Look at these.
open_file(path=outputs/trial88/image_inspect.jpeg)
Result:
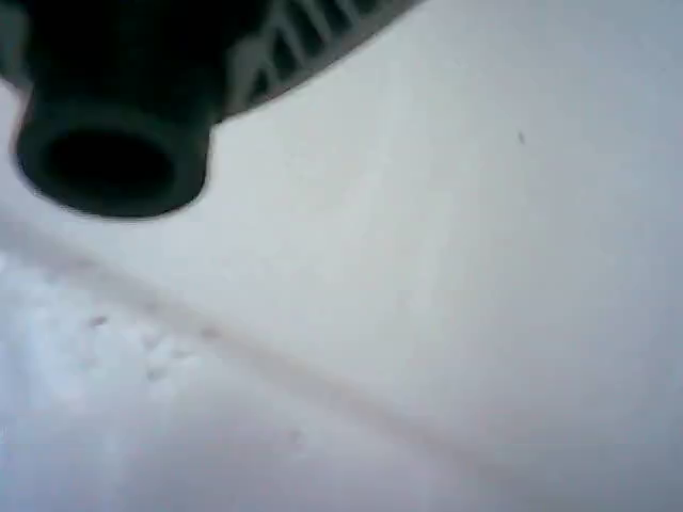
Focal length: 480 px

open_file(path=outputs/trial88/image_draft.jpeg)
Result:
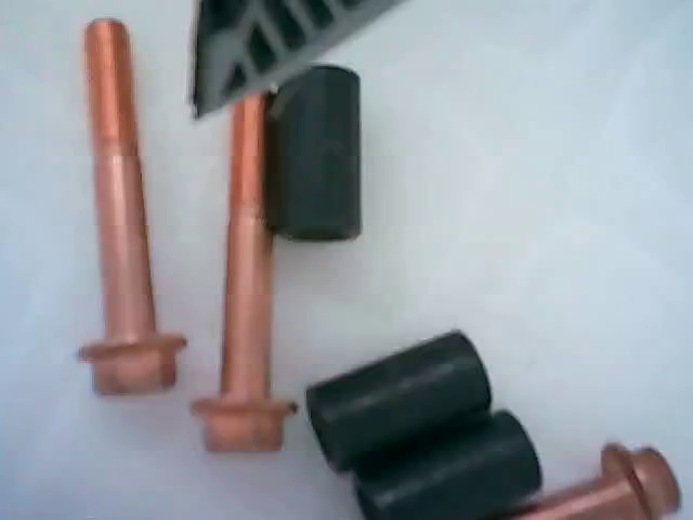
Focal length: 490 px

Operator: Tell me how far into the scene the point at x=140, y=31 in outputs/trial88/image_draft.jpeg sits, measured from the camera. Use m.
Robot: About 0.228 m
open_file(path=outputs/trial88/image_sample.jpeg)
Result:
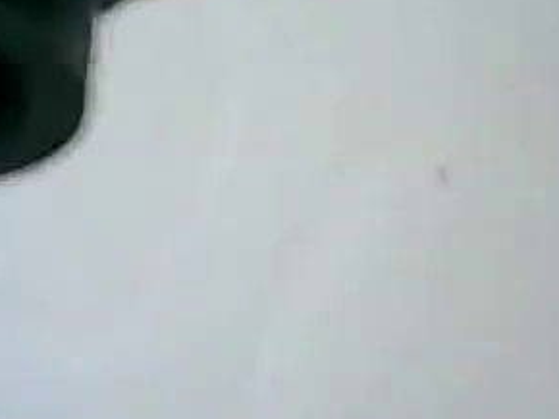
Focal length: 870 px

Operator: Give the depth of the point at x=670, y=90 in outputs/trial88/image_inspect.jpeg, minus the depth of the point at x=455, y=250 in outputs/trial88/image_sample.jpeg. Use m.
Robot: -0.057 m
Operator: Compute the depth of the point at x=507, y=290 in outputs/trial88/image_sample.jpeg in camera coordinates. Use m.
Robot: About 0.234 m
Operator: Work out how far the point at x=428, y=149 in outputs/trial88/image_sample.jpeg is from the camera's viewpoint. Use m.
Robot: About 0.229 m
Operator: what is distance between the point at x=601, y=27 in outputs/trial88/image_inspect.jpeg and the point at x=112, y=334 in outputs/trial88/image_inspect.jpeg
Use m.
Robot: About 0.233 m
